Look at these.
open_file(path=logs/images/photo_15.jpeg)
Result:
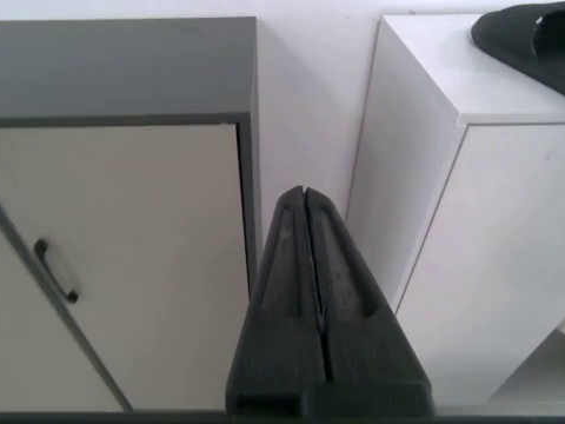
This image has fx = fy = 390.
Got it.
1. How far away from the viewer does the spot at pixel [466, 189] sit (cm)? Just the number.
42.6
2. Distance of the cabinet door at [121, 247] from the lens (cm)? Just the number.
45.4
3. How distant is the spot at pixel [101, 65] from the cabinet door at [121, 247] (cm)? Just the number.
21.0
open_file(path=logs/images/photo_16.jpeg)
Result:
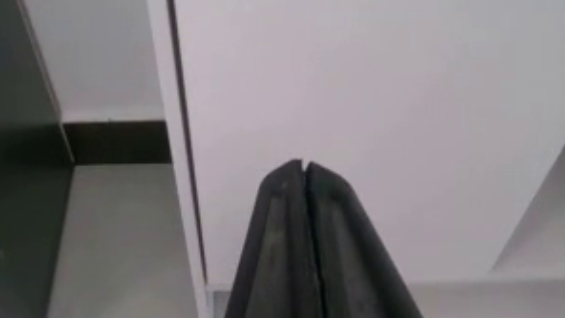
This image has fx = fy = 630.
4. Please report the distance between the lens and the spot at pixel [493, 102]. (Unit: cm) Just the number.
42.0
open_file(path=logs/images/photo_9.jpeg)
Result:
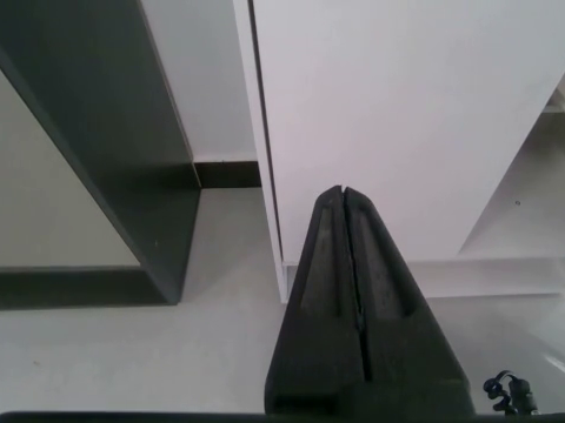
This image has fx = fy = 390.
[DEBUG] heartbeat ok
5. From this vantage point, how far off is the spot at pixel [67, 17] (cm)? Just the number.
41.5
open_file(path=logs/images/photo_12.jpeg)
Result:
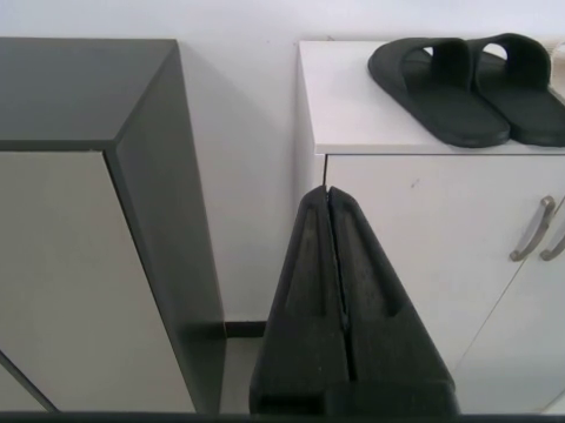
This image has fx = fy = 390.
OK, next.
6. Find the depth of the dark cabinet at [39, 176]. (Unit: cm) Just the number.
38.1
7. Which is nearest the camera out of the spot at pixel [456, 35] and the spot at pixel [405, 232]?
spot at pixel [405, 232]
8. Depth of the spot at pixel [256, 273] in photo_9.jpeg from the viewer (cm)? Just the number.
74.6
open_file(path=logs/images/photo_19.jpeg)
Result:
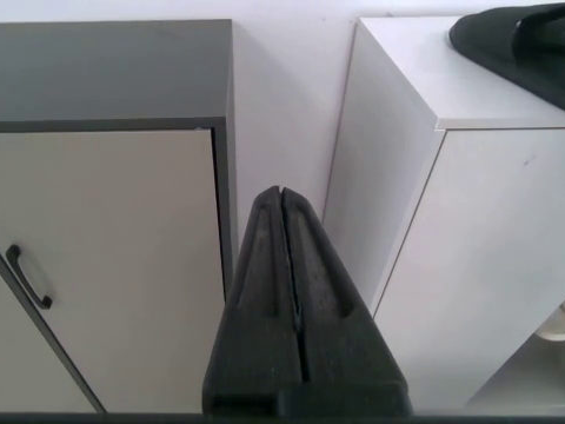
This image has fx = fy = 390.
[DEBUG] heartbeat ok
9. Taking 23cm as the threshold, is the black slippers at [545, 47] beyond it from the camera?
Yep.
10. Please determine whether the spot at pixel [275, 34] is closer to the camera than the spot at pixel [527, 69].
Nope.
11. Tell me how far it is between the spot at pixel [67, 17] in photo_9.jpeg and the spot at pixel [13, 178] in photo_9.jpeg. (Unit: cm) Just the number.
18.4
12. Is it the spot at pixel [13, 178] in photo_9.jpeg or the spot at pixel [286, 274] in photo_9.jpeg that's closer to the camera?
spot at pixel [13, 178] in photo_9.jpeg
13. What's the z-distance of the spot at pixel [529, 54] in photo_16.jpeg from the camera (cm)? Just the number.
39.1
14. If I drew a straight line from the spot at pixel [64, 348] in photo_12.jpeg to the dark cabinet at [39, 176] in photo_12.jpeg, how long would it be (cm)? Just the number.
33.6
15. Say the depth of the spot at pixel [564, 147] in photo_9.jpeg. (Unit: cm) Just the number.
66.0
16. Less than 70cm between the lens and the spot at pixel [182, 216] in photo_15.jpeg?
Yep.
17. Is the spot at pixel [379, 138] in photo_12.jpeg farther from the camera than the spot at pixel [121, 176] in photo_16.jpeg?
Nope.
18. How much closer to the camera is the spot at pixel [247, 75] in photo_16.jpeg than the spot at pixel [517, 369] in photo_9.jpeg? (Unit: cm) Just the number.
21.9
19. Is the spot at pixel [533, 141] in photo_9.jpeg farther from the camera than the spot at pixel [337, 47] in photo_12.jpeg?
Yep.
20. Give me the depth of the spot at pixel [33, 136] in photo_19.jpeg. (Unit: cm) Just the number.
33.4
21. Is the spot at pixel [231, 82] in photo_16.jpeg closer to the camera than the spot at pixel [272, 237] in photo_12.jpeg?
Yep.
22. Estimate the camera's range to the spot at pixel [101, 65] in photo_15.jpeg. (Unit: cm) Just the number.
43.6
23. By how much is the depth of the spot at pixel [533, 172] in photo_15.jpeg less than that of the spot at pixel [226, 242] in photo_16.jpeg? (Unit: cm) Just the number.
11.5
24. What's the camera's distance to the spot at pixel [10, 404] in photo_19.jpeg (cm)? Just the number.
69.6
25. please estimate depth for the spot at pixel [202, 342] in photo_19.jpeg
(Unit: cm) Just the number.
59.7
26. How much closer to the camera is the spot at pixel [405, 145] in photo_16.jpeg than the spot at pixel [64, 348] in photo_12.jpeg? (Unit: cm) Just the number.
14.4
